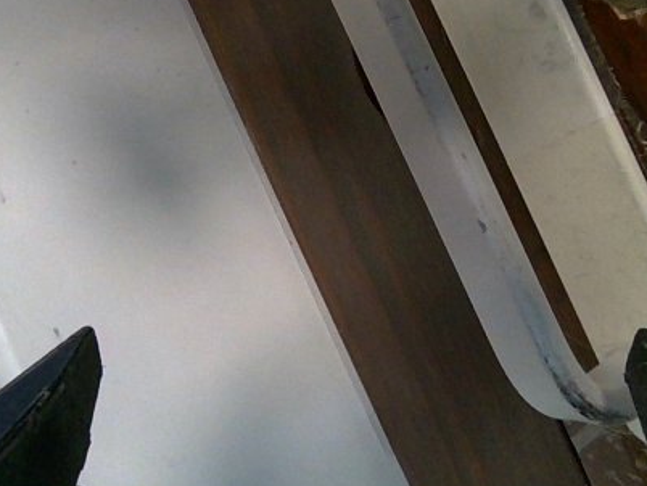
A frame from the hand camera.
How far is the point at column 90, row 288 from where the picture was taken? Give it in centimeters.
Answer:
The camera is 24 centimeters from the point at column 90, row 288.
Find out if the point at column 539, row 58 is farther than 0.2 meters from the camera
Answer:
no
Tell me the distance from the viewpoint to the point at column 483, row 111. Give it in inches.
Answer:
It's roughly 5 inches from the lens.
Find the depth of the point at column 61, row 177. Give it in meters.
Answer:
Somewhere near 0.24 meters.
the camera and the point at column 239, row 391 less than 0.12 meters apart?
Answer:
no
